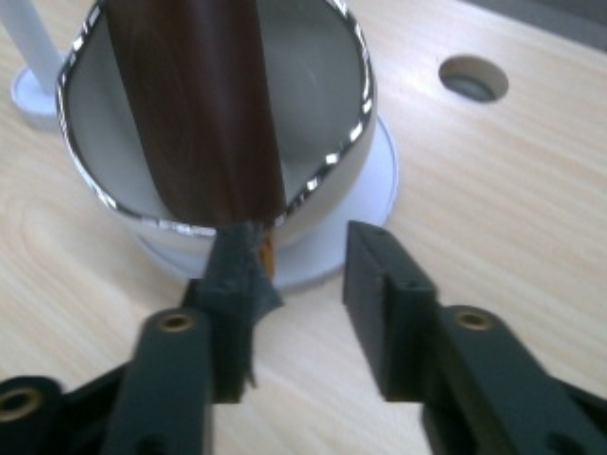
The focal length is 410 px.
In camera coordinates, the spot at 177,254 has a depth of 203 mm.
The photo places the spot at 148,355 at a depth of 59 mm.
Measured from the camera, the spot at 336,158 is 150 mm away.
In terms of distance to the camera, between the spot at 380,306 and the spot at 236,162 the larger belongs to the spot at 236,162.
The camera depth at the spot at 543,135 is 289 mm.
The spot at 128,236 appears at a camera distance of 222 mm.
